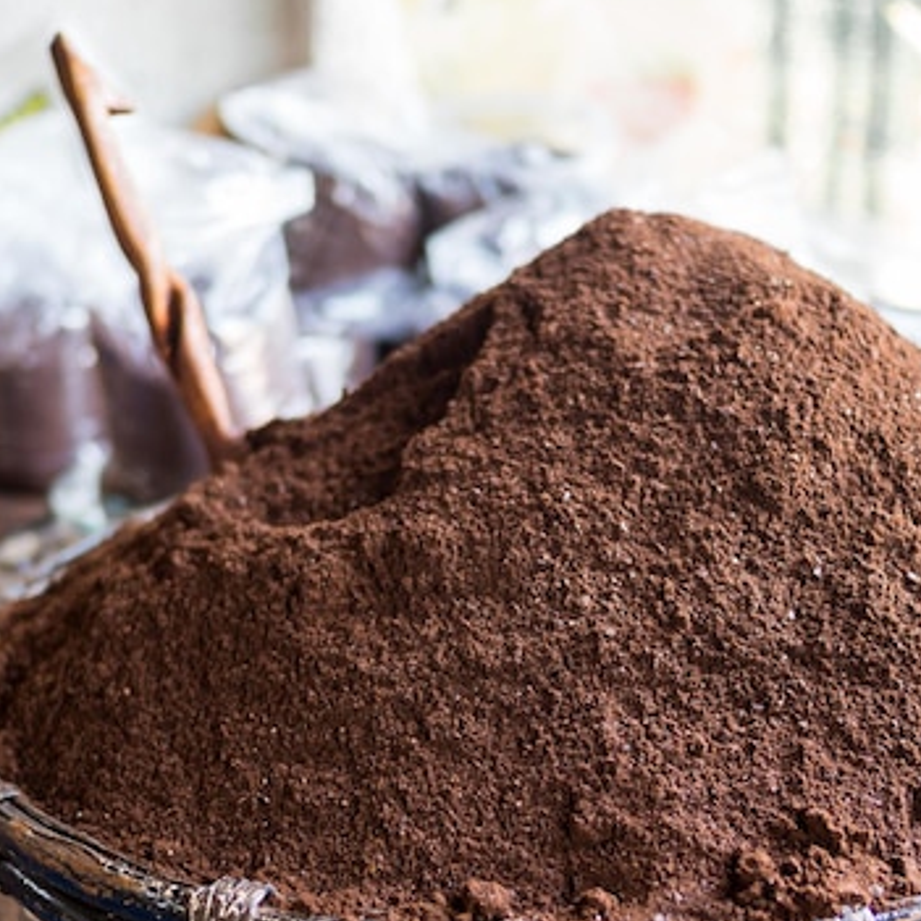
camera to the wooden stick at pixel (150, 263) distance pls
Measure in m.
0.98 m
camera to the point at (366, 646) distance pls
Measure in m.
0.84 m
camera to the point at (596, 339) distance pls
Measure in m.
0.88 m
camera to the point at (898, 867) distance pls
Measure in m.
0.80 m
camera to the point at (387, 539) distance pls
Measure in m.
0.85 m
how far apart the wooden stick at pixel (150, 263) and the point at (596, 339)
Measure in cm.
21 cm
